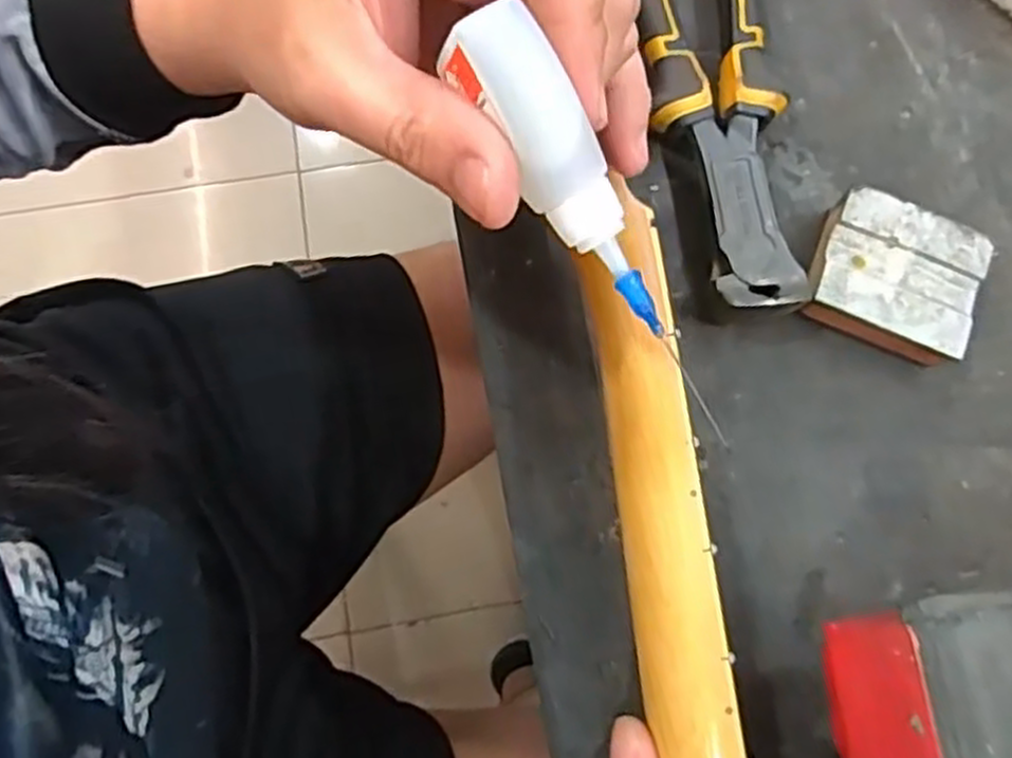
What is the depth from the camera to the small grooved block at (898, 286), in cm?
33.5
